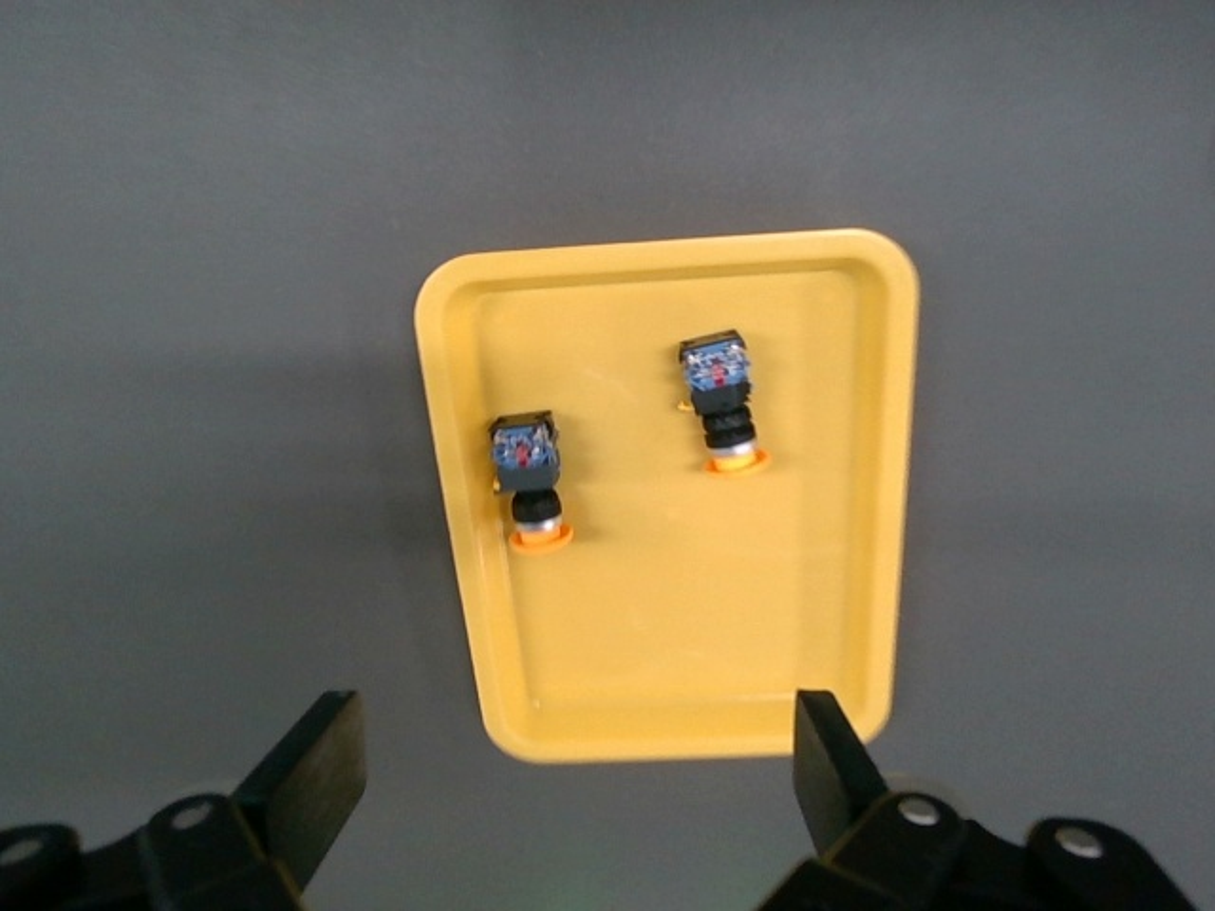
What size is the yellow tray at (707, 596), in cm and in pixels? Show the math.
Actual size ≈ 26.4 cm
Edge pixels: (449, 514), (904, 486)
Apparent size = sqrt((904 - 449)^2 + (514 - 486)^2) = 456 px
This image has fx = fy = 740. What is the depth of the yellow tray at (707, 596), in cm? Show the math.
Depth = focal length * actual size / apparent size = 740 * 26.4 / 456 = 42.8 cm
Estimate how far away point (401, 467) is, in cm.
45.7
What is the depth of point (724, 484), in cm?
44.9
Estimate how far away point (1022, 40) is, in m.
0.362
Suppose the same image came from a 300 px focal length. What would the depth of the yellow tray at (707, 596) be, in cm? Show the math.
Depth = focal length * actual size / apparent size = 300 * 26.4 / 456 = 17.4 cm
